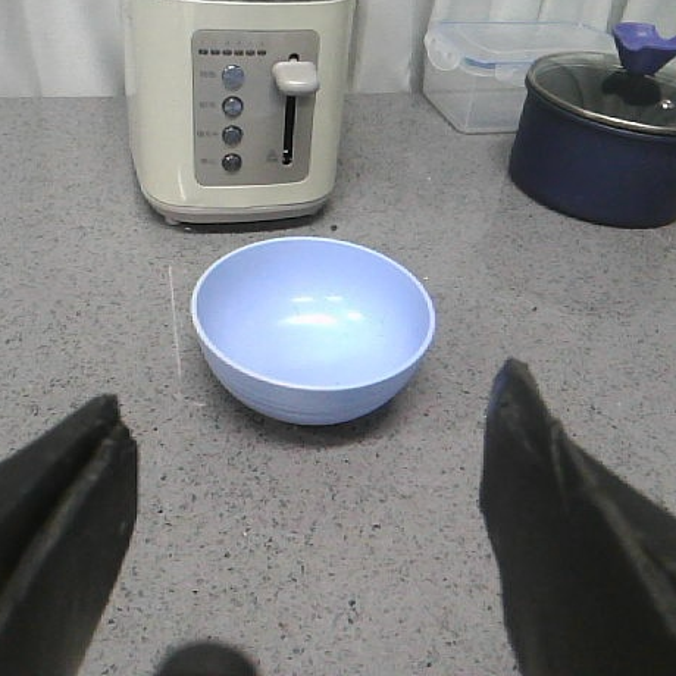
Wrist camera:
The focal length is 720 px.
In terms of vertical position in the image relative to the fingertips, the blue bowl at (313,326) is further up.
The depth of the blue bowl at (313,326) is 454 millimetres.
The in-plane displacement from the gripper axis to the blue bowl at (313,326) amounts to 3 millimetres left and 107 millimetres down.
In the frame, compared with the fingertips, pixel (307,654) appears lower.
